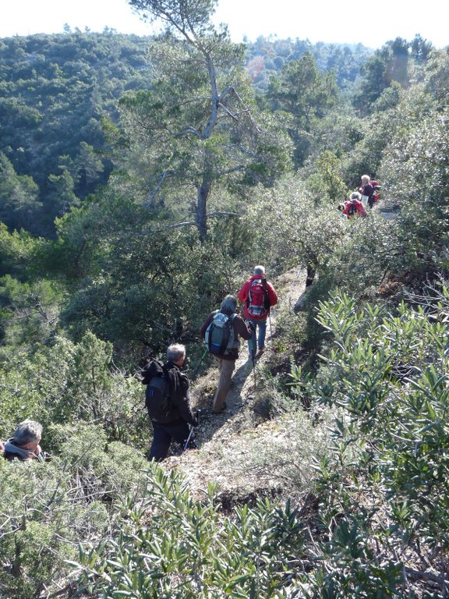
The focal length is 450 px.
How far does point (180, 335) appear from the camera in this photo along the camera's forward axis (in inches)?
345

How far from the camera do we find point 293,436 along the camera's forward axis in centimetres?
346

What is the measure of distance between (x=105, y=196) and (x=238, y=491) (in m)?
8.15

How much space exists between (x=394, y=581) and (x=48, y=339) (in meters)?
15.0

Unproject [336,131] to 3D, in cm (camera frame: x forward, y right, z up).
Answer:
(2567, 639, 959)

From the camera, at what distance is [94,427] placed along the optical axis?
4062 mm

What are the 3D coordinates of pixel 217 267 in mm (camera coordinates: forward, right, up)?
(9461, -139, 681)

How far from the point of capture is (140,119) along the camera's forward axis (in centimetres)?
1134

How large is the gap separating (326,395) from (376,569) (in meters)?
0.74

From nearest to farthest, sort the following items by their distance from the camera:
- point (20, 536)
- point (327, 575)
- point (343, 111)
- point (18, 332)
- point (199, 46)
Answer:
point (327, 575)
point (20, 536)
point (199, 46)
point (18, 332)
point (343, 111)

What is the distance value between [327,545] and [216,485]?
692 millimetres

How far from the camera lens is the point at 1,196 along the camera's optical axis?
38.9 meters

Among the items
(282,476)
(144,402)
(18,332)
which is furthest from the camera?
(18,332)

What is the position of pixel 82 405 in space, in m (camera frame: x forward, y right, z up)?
(4.99, -1.58, -1.17)

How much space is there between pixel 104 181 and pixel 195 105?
35850 mm

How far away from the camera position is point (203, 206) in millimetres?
11516

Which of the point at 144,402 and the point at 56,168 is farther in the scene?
the point at 56,168

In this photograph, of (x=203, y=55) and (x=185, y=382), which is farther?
(x=203, y=55)

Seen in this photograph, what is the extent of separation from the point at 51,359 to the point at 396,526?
15.3 ft

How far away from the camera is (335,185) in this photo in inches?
486

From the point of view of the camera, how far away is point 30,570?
2.52m

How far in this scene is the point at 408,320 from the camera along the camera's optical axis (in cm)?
233
